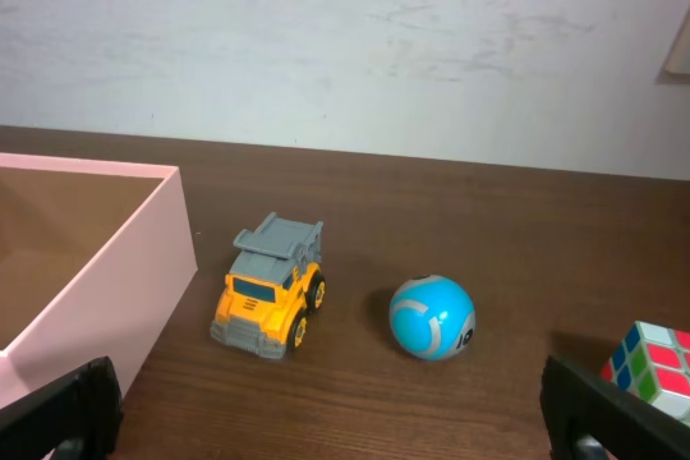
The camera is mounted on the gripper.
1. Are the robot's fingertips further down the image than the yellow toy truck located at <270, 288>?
Yes.
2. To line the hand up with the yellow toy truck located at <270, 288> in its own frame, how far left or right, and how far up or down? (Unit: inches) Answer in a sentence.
Aligning the claw with the yellow toy truck located at <270, 288> in the tool frame takes 1.3 inches to the left and 3.1 inches down.
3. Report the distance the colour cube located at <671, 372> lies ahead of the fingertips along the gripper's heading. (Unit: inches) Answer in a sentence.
The remaining forward travel before the fingers are even with the colour cube located at <671, 372> is 4.2 inches.
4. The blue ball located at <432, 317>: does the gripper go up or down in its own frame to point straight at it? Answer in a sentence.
In the gripper's own frame, pointing straight at the blue ball located at <432, 317> requires the gripper to move down.
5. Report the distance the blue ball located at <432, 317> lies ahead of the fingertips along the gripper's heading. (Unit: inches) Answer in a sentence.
The remaining forward travel before the fingers are even with the blue ball located at <432, 317> is 6.0 inches.
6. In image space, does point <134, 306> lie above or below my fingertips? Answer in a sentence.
In the picture, point <134, 306> is above the fingertips.
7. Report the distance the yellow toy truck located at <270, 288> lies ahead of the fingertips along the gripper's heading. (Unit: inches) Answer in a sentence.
The remaining forward travel before the fingers are even with the yellow toy truck located at <270, 288> is 6.4 inches.
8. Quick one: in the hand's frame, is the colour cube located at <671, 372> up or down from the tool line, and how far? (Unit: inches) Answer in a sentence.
For the arm to point straight at the colour cube located at <671, 372>, its up/down shift in the gripper's frame is 3.9 inches down.
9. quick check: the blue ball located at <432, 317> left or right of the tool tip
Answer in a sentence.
Compared with the jaws, the blue ball located at <432, 317> is off to the right.
